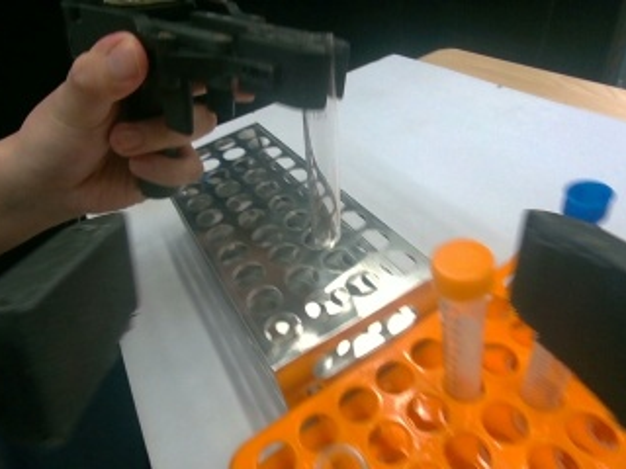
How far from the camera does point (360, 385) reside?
8.14 inches

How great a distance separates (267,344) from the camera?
204 millimetres

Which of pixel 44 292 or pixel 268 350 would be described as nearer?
pixel 44 292

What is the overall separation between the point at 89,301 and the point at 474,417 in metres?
0.17

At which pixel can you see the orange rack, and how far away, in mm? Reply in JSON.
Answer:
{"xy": [388, 419], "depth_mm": 193}

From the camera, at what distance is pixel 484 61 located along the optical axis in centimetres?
62.2

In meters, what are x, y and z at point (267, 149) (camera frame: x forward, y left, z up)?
(0.349, 0.038, 0.070)

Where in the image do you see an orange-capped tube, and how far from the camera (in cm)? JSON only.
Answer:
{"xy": [462, 313], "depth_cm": 15.4}

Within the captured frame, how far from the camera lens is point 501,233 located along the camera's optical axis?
336mm

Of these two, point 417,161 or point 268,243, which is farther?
point 417,161

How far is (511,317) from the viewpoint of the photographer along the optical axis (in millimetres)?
223

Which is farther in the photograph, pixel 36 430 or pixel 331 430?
pixel 331 430

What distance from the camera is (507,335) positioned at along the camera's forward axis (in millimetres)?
216

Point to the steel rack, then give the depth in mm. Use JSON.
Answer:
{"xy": [288, 255], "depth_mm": 249}

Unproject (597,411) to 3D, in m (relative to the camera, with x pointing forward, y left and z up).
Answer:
(0.182, -0.119, -0.074)

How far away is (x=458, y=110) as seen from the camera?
1.629 ft

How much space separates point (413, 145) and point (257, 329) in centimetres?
30.9

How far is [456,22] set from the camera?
121.6 cm

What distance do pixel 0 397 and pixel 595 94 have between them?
60.8 centimetres

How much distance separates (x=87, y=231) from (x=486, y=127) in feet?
1.49
